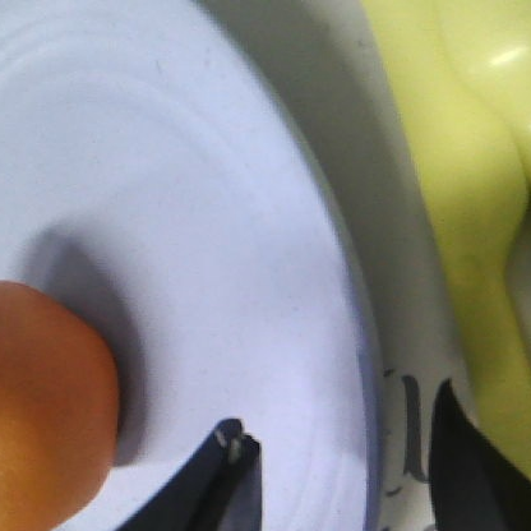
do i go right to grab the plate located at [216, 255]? No
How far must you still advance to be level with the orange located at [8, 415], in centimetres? 3.7 centimetres
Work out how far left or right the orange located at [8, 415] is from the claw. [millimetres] 82 millimetres left
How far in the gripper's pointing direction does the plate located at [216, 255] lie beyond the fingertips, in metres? 0.066 metres
